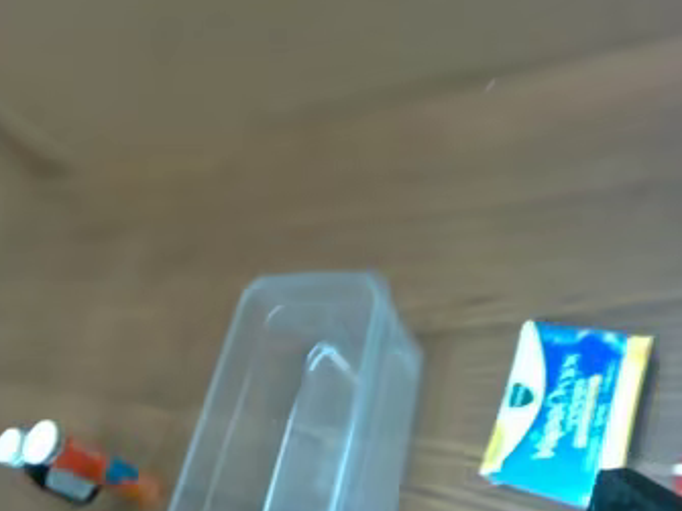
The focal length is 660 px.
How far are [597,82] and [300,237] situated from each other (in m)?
0.308

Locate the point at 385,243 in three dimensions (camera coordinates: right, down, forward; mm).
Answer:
(40, -11, 627)

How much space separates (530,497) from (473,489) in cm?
3.8

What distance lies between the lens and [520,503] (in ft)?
1.474

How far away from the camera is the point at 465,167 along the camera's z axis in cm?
63.0

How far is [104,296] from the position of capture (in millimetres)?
804

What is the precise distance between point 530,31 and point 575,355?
1.055 ft

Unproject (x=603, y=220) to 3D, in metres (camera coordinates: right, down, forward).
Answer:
(0.199, -0.026, 0.533)

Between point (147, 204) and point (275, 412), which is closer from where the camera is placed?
point (275, 412)

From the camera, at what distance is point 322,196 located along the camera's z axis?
704 millimetres

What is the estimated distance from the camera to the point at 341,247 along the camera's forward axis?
2.144 feet

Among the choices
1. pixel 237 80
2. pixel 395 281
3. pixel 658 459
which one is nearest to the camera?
pixel 658 459

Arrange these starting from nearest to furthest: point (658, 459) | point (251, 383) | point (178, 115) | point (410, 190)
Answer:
point (658, 459) < point (251, 383) < point (410, 190) < point (178, 115)

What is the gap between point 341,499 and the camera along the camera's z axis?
0.433 meters

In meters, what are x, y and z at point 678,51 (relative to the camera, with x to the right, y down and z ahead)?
(0.279, -0.169, 0.585)

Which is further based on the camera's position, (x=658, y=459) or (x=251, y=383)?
(x=251, y=383)

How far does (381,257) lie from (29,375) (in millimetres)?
487

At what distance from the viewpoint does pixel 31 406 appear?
0.760m

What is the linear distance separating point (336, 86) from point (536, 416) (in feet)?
1.445

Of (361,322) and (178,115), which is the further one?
(178,115)

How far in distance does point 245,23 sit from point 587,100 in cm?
34.4

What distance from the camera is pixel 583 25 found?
611 millimetres

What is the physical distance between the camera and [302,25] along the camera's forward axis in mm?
679
